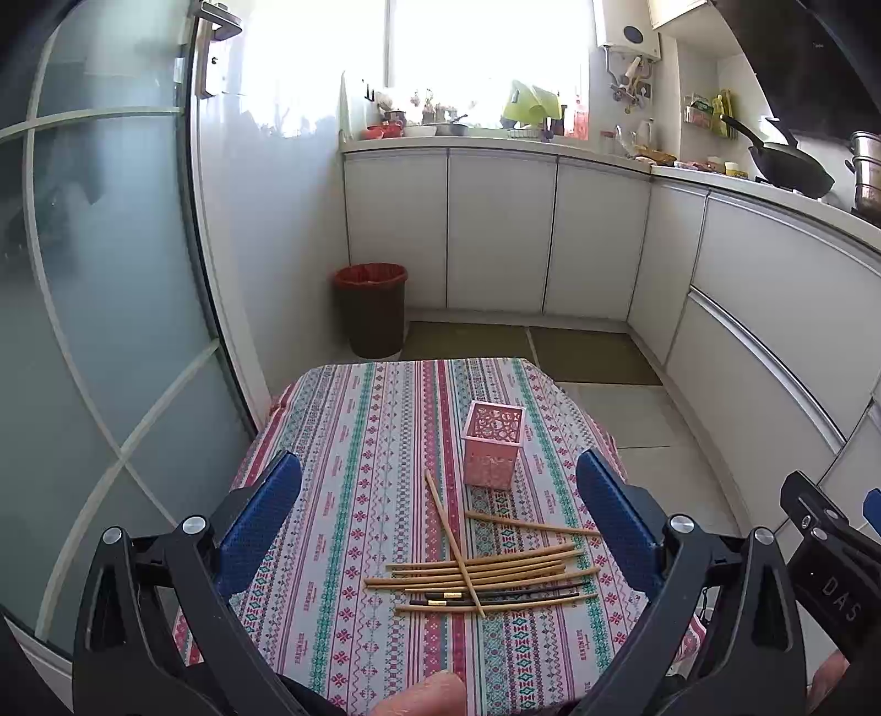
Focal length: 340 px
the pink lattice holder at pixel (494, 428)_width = 3 in.
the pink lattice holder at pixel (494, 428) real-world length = 5 in.
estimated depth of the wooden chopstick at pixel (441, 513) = 17 in.
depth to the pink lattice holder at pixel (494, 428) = 18 in.
